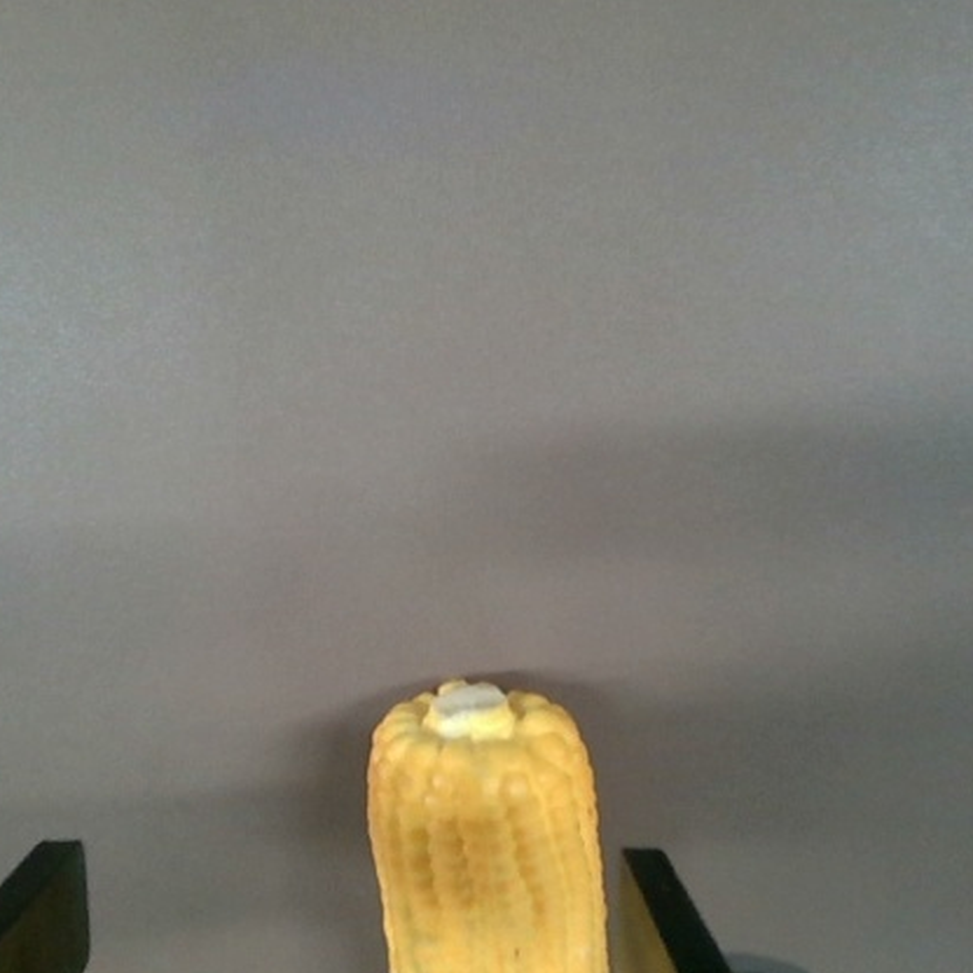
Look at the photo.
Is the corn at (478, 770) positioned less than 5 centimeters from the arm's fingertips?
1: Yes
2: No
1
